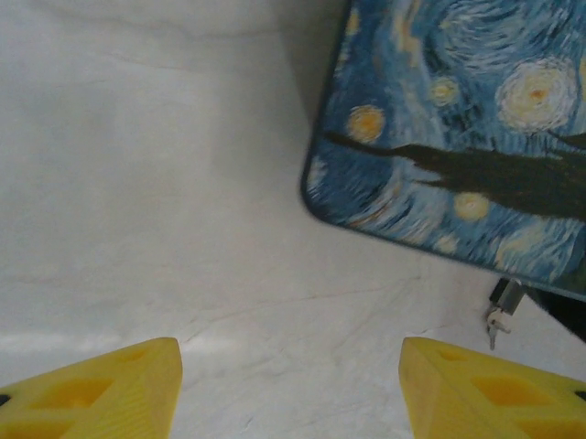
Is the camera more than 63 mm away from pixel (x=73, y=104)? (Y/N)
Y.
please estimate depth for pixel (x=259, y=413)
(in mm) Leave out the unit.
229
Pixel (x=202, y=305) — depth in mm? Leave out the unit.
190
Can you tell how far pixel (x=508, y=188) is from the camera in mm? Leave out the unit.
122
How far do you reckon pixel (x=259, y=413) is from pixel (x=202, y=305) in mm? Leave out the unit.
93
